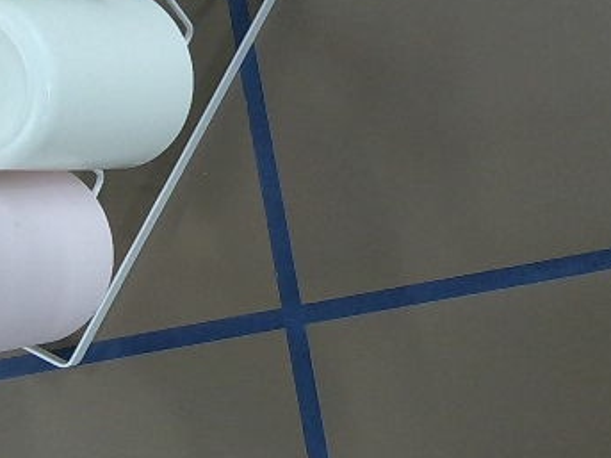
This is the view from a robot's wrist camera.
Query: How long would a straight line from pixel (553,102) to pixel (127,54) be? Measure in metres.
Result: 0.224
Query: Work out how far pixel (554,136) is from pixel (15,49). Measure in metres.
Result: 0.267
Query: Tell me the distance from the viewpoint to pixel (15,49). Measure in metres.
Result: 0.262
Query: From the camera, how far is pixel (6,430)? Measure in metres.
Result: 0.411
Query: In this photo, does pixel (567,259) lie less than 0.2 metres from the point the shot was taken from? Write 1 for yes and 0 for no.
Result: 0
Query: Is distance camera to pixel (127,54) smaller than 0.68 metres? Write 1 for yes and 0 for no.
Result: 1
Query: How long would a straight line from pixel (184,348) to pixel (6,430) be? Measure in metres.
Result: 0.097
